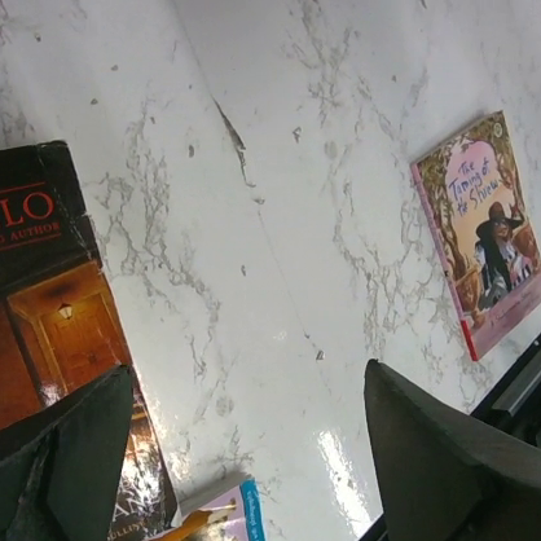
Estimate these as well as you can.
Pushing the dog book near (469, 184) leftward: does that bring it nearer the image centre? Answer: yes
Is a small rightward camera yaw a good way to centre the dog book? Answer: yes
